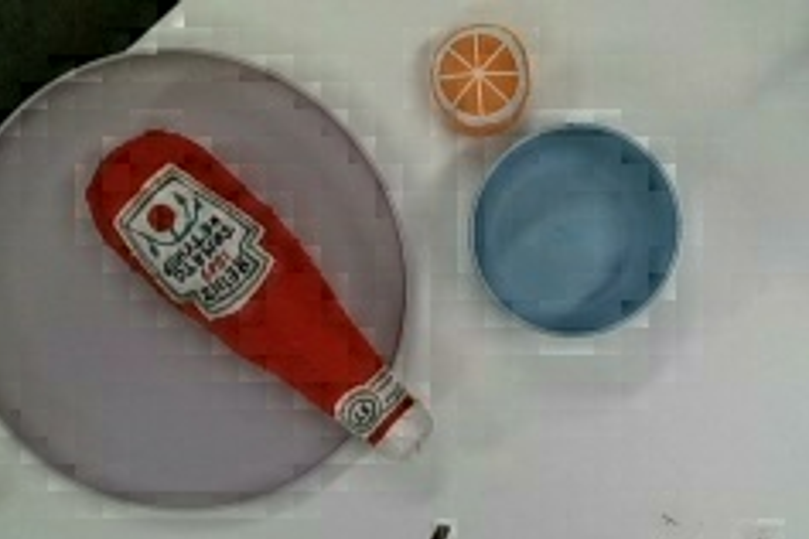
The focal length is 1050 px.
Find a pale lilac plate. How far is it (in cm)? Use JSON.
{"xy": [59, 394], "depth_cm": 58.4}
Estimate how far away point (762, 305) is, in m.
0.600
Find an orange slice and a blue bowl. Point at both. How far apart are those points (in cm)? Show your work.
Orange slice: at (479, 80), depth: about 56.8 cm
Blue bowl: at (578, 226), depth: about 57.8 cm
Offset in the image plane: about 9.5 cm
Depth offset = 57.8 - 56.8 = 1.0 cm
Total distance = sqrt(offset in the image plane^2 + depth offset^2) = sqrt(9.5^2 + 1.0^2) = 9.6 cm
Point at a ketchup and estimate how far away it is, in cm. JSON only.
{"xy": [247, 291], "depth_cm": 53.1}
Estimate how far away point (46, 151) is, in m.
0.565
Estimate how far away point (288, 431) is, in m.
0.591
